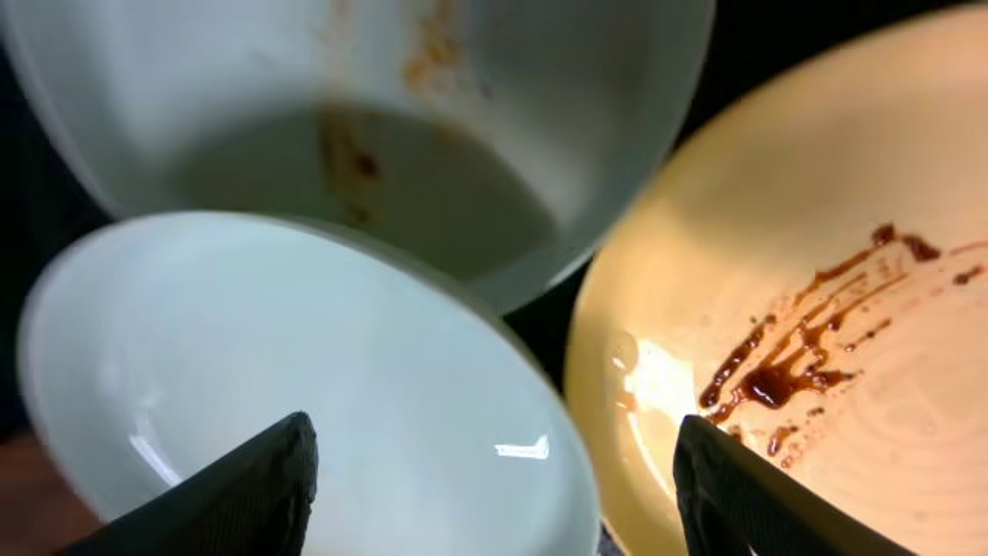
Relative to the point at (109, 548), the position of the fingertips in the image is higher.
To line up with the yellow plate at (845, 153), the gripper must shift right.
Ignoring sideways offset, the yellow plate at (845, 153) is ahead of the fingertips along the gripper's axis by 2.0in.
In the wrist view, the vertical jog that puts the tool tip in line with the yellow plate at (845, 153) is 1.9in up.
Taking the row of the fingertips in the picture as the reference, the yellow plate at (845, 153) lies above it.
